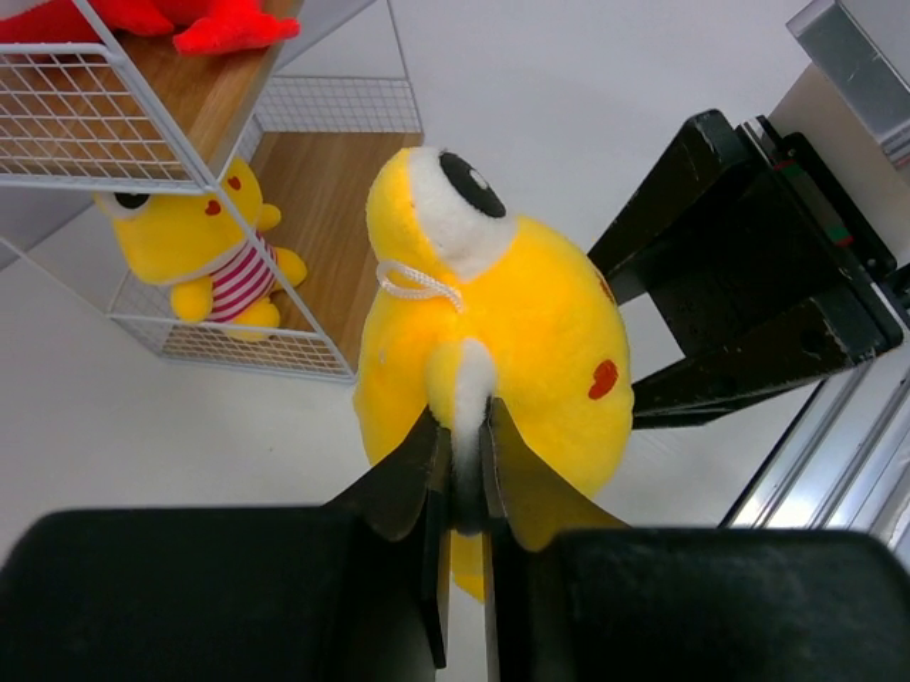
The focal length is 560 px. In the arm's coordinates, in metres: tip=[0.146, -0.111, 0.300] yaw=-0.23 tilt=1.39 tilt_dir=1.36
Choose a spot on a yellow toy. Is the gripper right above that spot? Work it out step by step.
Yellow toy: at (491, 306)
Spot straight below the gripper: (465, 413)
Offset right in the picture ≈ 0.010 m
Offset up in the picture ≈ 0.019 m
Picture right, in the arm's axes = (cos(yaw), sin(yaw)) = (cos(-0.23), sin(-0.23)) = (0.974, -0.228)
Picture up, in the arm's axes = (-sin(yaw), cos(yaw)) = (0.228, 0.974)
Move = offset right · picture right + offset up · picture up = 0.010 · (0.974, -0.228) + 0.019 · (0.228, 0.974) = (0.014, 0.016) m
Target = tip + move = (0.146, -0.111) + (0.014, 0.016) = (0.160, -0.095) m
Length of the move = √(0.014² + 0.016²) = 0.021 m
Lined up (within 0.02 m)? 0.021 ≥ 0.02, so no
